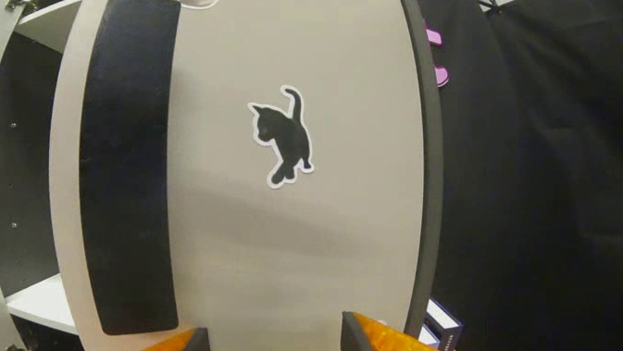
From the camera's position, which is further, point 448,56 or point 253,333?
point 448,56

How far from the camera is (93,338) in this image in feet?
0.33

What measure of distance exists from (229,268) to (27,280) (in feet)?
1.21

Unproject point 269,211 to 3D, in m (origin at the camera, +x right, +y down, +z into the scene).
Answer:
(-0.022, 0.022, 0.155)

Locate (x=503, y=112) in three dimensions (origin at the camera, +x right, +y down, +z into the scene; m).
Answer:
(0.575, -0.220, 0.726)

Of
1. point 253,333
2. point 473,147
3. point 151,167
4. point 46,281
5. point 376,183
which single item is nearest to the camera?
point 151,167

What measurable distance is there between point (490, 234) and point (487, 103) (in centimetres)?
41.2

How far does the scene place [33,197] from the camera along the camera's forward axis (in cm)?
27.6

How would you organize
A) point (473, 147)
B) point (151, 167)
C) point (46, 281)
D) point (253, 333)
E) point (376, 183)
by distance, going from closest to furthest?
point (151, 167) < point (253, 333) < point (376, 183) < point (46, 281) < point (473, 147)

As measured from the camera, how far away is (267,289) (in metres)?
0.15

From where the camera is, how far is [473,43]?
2.404 ft

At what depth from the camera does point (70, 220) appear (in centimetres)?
10.1

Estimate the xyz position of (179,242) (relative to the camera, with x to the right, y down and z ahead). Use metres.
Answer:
(-0.066, 0.038, 0.133)

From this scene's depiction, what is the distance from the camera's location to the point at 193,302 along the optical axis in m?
0.13

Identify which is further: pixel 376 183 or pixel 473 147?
pixel 473 147

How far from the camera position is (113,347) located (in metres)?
0.10

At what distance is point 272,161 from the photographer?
157 mm

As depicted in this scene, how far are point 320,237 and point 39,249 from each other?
41.3cm

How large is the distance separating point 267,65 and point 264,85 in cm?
1.5

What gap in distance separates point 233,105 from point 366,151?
8.6 centimetres

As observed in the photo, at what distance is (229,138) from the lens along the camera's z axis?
0.15 metres

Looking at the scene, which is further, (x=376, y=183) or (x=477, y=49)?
(x=477, y=49)

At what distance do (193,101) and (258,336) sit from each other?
15.6cm
